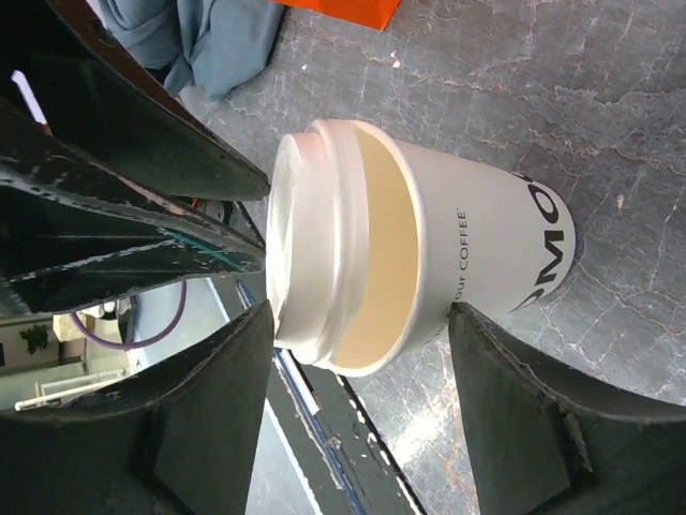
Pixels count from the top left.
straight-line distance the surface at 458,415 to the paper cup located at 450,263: 15.5 centimeters
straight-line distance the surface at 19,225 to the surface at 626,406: 16.3 centimeters
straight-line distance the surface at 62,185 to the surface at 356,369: 10.0 centimeters
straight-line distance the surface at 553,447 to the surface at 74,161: 13.1 centimeters
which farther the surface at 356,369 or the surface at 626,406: The surface at 356,369
